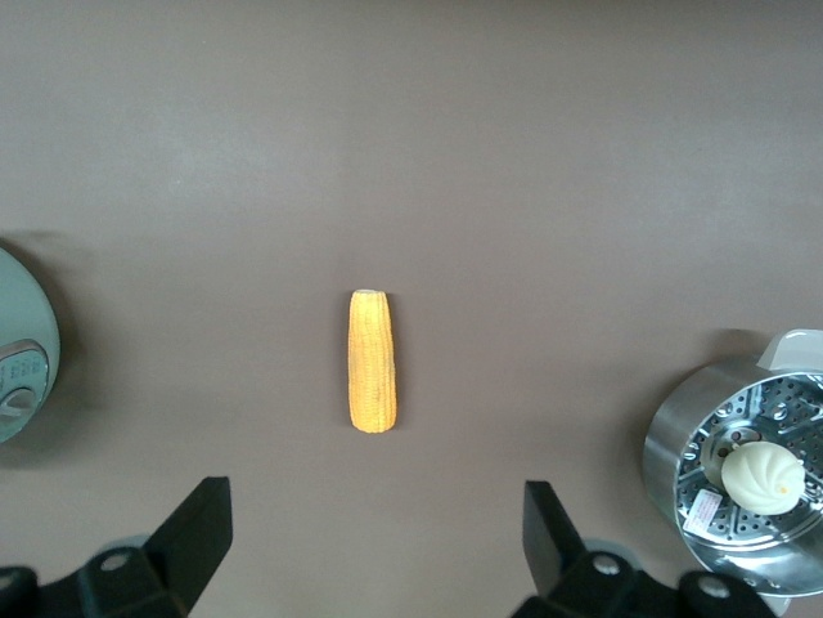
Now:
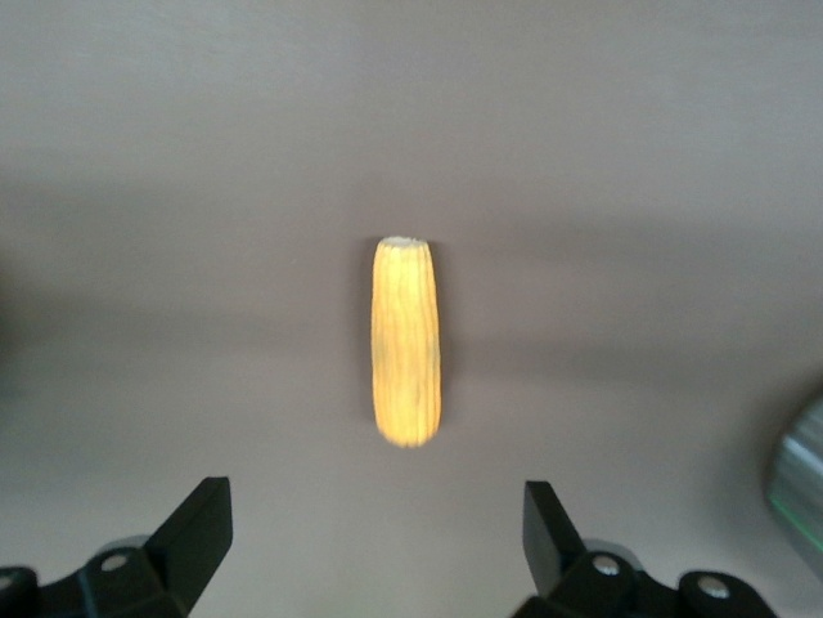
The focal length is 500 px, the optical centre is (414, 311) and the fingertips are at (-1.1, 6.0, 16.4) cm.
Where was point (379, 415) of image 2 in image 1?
[352, 410]
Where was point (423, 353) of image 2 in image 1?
[382, 363]
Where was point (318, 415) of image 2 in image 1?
[309, 419]
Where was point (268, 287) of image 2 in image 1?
[277, 326]
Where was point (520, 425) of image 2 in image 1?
[456, 424]
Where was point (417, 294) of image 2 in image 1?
[377, 322]
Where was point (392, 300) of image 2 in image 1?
[361, 327]
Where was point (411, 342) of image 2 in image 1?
[374, 356]
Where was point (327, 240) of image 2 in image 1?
[320, 293]
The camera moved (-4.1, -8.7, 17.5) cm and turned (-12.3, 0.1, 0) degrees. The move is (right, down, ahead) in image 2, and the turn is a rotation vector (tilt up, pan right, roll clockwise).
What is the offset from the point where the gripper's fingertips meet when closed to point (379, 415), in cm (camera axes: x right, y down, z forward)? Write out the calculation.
In image 1: (352, 410)
Lens distortion: small
With the camera's turn undone = (352, 410) rotated by (12.3, -0.1, 0) degrees = (352, 301)
Parallax in y = 301 − 415 = -114 px
Pixels from centre = 301 − 311 = -10 px
Depth = (focal length × move down − pixels from centre × move ahead) ÷ parallax = (500 × (-8.7) − (-10) × 17.5) ÷ (-114) = (-4350 − (-175)) ÷ (-114) = -4175 ÷ (-114) = 36.6 cm
Right of the camera = (x − centre x) × depth ÷ focal length = (379 − 414) × 36.6 ÷ 500 = -2.6 cm
Down from the camera = (y − centre y) × depth ÷ focal length = (415 − 311) × 36.6 ÷ 500 = 7.6 cm
Offset = (right, down, depth) − fingertips = (-2.6, 7.6, 36.6) − (-1.1, 6.0, 16.4) = (-1.5, 1.6, 20.2) cm
Between the fingers? no
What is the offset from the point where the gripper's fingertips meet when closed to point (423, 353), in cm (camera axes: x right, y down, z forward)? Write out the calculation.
In image 1: (382, 363)
Lens distortion: small
With the camera's turn undone = (382, 363) rotated by (12.3, -0.1, 0) degrees = (381, 255)
Parallax in y = 255 − 353 = -98 px
Pixels from centre = 255 − 311 = -56 px
Depth = (focal length × move down − pixels from centre × move ahead) ÷ parallax = (500 × (-8.7) − (-56) × 17.5) ÷ (-98) = (-4350 − (-980)) ÷ (-98) = -3370 ÷ (-98) = 34.4 cm
Right of the camera = (x − centre x) × depth ÷ focal length = (423 − 414) × 34.4 ÷ 500 = 0.6 cm
Down from the camera = (y − centre y) × depth ÷ focal length = (353 − 311) × 34.4 ÷ 500 = 2.9 cm
Offset = (right, down, depth) − fingertips = (0.6, 2.9, 34.4) − (-1.1, 6.0, 16.4) = (1.7, -3.1, 18.0) cm
Between the fingers? no
